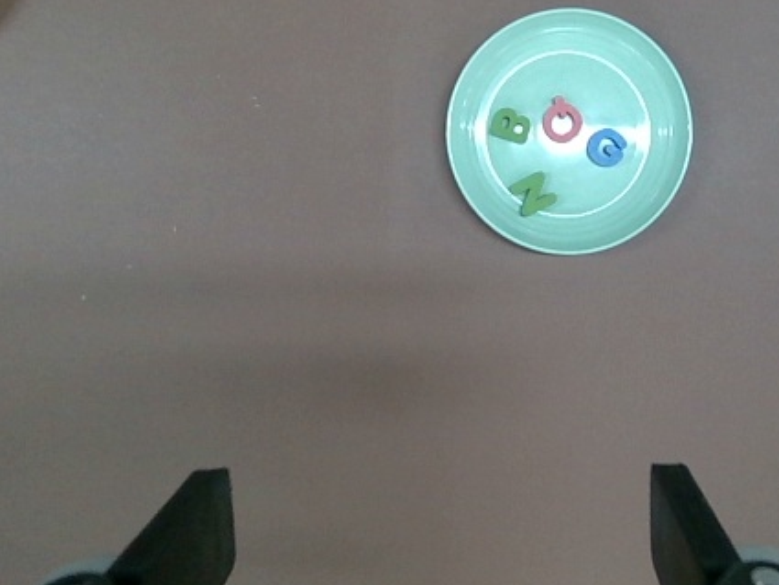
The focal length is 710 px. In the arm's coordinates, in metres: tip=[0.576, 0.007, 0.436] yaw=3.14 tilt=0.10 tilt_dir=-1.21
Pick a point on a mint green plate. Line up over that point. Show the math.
Mint green plate: pixel (567, 175)
Where the gripper would land: (490, 280)
Error right in the picture ≈ 0.065 m
Error up in the picture ≈ 0.087 m
Picture right, in the arm's axes = (cos(yaw), sin(yaw)) = (cos(3.14), sin(3.14)) = (-1.000, 0.002)
Picture up, in the arm's axes = (-sin(yaw), cos(yaw)) = (-0.002, -1.000)
Move = error right × picture right + error up × picture up = 0.065 × (-1.000, 0.002) + 0.087 × (-0.002, -1.000) = (-0.065, -0.087) m
New position = tip + move = (0.576, 0.007) + (-0.065, -0.087) = (0.511, -0.080) m
Length of the move = √((-0.065)² + (-0.087)²) = 0.109 m
Lined up before moving (within 0.02 m)? 0.109 ≥ 0.02, so no
